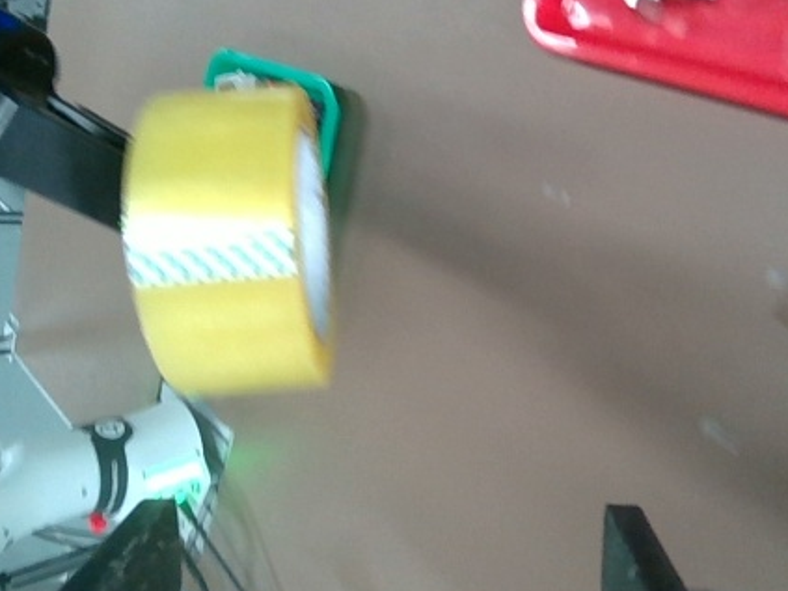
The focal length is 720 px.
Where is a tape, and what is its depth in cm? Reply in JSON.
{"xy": [224, 192], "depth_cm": 25.8}
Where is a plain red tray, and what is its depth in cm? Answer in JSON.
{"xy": [749, 47], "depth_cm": 54.5}
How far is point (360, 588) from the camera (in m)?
0.840
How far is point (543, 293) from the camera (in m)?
0.671
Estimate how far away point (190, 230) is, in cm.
25.5
